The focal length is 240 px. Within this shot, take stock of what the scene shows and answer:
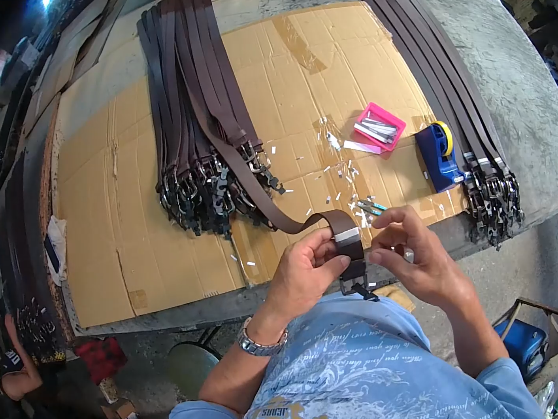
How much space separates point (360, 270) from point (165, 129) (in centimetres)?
60.2

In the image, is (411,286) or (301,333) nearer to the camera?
(411,286)

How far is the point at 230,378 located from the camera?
27.3 centimetres

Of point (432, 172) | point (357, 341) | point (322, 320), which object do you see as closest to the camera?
point (357, 341)

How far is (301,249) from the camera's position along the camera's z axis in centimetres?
28.5

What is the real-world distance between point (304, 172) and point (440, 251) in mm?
377

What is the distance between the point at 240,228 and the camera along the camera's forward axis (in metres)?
0.561

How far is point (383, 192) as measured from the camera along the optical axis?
1.691 ft

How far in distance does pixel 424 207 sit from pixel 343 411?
478mm

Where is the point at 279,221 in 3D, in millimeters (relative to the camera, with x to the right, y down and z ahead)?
(1, 25, 521)

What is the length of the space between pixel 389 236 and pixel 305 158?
0.334 meters

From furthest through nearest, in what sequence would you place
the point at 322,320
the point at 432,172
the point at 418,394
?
the point at 432,172 > the point at 322,320 > the point at 418,394

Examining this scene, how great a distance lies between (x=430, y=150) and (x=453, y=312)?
40.2 cm

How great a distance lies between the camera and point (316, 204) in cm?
53.5

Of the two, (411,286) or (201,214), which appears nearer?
(411,286)

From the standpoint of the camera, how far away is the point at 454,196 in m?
0.483

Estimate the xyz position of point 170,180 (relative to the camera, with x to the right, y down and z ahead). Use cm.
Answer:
(-25.5, -6.9, 52.8)

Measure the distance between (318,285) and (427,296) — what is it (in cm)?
12.6

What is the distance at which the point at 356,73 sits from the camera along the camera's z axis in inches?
21.57

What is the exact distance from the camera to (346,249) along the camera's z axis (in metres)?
0.309

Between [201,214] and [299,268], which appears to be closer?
[299,268]

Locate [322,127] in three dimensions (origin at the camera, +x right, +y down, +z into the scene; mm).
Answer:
(98, -196, 553)

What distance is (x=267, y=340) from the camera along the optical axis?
27.1cm
